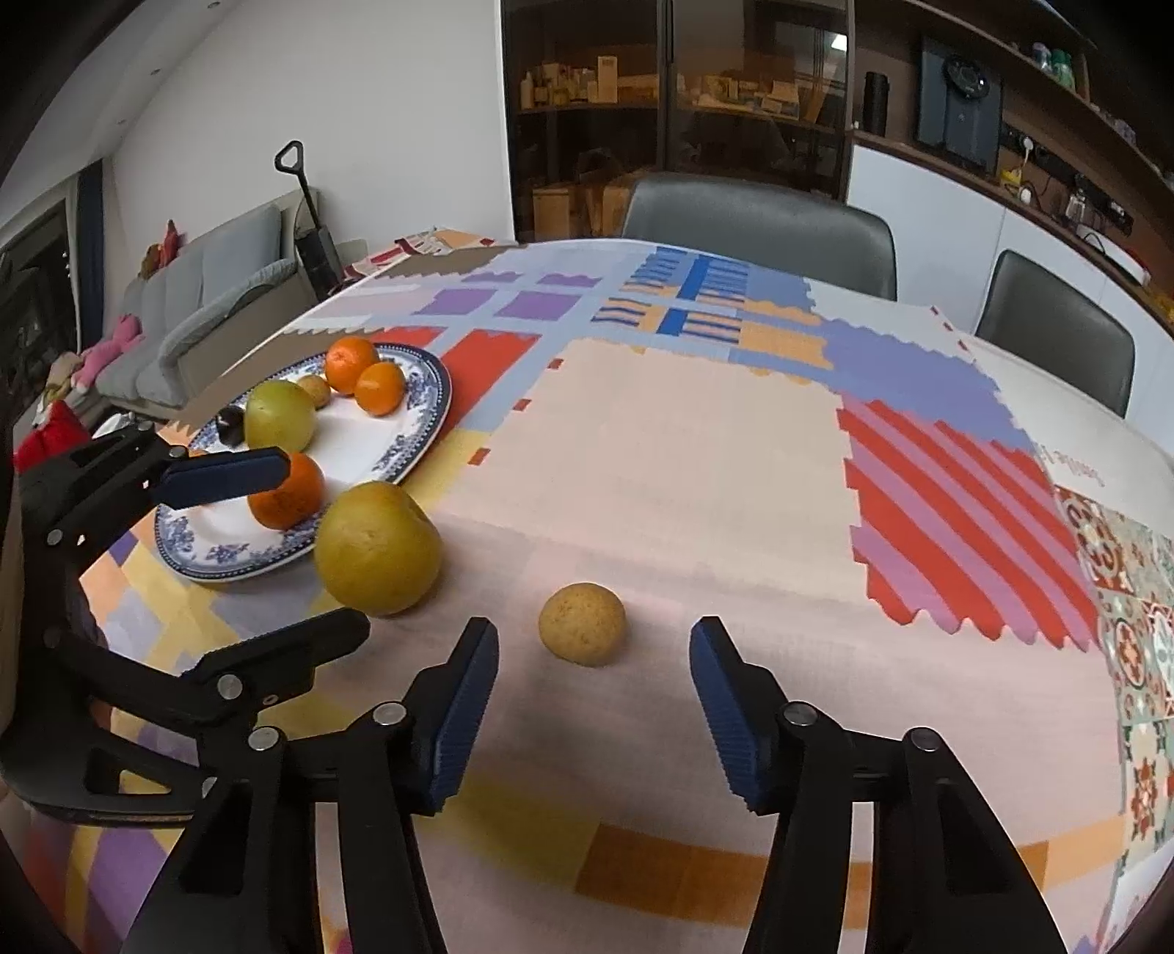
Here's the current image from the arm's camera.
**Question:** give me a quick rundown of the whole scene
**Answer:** A table with a colorful patchwork-print cloth has a plate of fruit on the left and a couple more round items sitting directly on the cloth. Black gripper fingers with blue pads reach in from the left and bottom. Behind the table are dark chairs, a grey sofa, a glass-door cabinet and a counter with shelves.

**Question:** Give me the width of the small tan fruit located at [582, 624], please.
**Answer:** Roughly 2.9 centimeters.

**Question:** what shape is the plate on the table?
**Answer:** The plate is oval.

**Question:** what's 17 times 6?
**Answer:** 17 times 6 is 102.

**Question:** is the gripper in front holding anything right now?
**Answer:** No, its jaws are open and empty.

